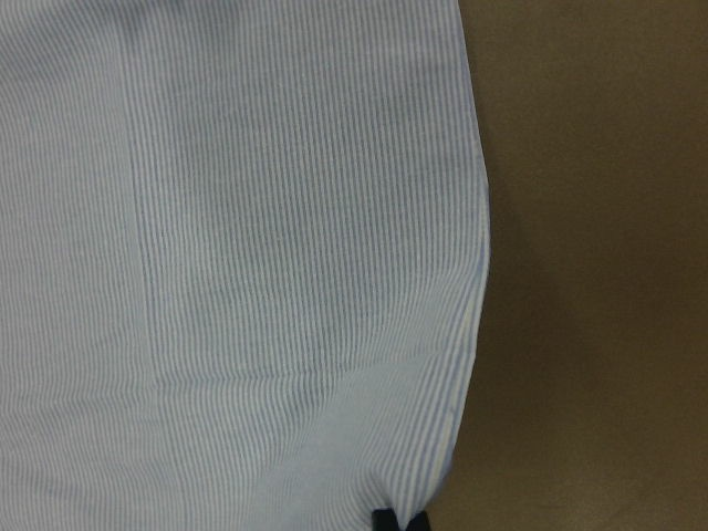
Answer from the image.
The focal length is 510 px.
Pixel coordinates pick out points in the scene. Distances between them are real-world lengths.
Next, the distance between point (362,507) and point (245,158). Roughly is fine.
15 centimeters.
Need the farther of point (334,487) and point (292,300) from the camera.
Point (292,300).
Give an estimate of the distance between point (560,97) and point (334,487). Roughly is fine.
17 centimeters.
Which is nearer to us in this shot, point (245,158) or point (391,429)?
Point (391,429).
